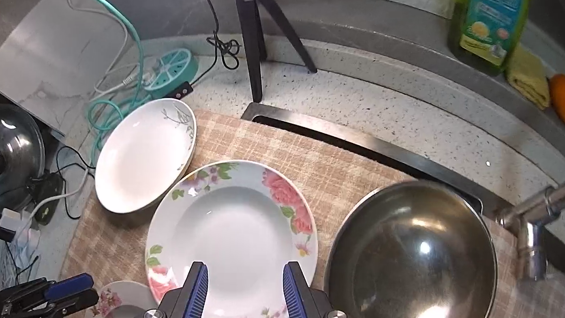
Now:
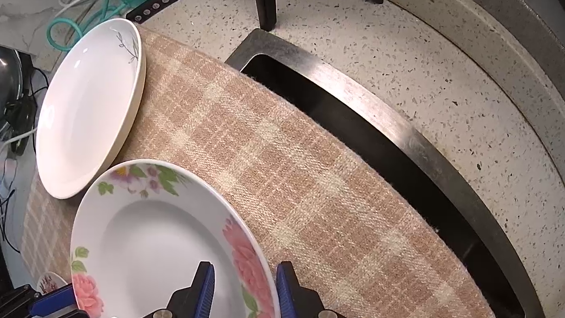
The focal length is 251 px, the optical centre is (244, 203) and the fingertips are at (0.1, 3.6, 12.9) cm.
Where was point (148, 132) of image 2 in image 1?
[201, 162]
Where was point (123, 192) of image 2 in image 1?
[191, 193]
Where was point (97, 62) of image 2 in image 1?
[147, 127]
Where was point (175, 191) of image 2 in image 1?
[229, 176]
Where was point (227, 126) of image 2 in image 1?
[252, 147]
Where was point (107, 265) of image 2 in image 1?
[177, 255]
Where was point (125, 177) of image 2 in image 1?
[194, 181]
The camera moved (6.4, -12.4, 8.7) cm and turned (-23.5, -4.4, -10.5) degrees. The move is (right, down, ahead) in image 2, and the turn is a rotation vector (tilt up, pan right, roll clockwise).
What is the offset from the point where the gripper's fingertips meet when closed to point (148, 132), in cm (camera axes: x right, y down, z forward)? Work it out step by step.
Match in image 1: (201, 162)
Lens distortion: small
With the camera's turn undone = (201, 162) rotated by (23.5, 4.4, 10.5) degrees = (235, 36)
Shift in y = 36 - 132 = -96 px
Pixels from centre = 36 - 203 = -167 px
Depth = (focal length * move down - pixels from centre * move ahead) / shift = (251 * (-12.4) - (-167) * 8.7) / (-96) = (-3112.4 - (-1452.9)) / (-96) = -1659.5 / (-96) = 17.3 cm
Right of the camera ≈ -7.3 cm
Down from the camera ≈ -5.4 cm
Offset = (right, down, depth) - fingertips = (-7.3, -5.4, 17.3) - (0.1, 3.6, 12.9) = (-7.4, -9.0, 4.4) cm
Between the fingers? no
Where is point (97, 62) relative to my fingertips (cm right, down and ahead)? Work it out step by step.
Match in image 1: (147, 127)
Lens distortion: too large to triangulate
Depth ≈ 20.2 cm
Right of the camera ≈ -15.8 cm
Down from the camera ≈ -15.1 cm
Offset = (right, down, depth) - fingertips = (-15.8, -15.1, 20.2) - (0.1, 3.6, 12.9) = (-15.9, -18.7, 7.3) cm
Between the fingers? no
